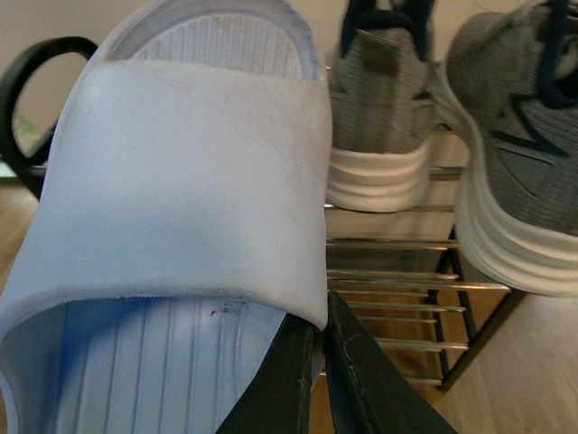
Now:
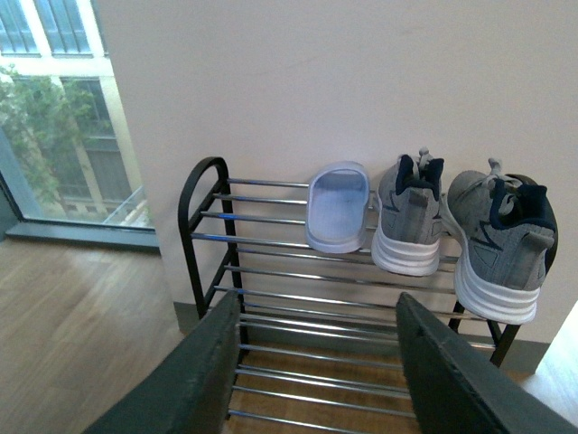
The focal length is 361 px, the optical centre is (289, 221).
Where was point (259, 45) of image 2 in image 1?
out of view
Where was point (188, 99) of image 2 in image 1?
out of view
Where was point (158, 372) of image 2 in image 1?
on the gripper
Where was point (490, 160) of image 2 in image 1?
out of view
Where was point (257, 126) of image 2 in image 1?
out of view
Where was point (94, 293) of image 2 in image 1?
hidden
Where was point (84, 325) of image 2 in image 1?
hidden
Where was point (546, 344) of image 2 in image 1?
out of view
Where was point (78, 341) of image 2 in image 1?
hidden
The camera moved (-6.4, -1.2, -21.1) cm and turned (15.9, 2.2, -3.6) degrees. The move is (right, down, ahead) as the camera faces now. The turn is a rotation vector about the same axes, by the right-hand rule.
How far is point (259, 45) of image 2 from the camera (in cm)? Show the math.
Match in image 1: out of view, so can't triangulate
Estimated depth ≈ 55.5 cm
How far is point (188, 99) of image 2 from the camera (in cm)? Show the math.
Match in image 1: out of view, so can't triangulate
Estimated depth ≈ 62.0 cm
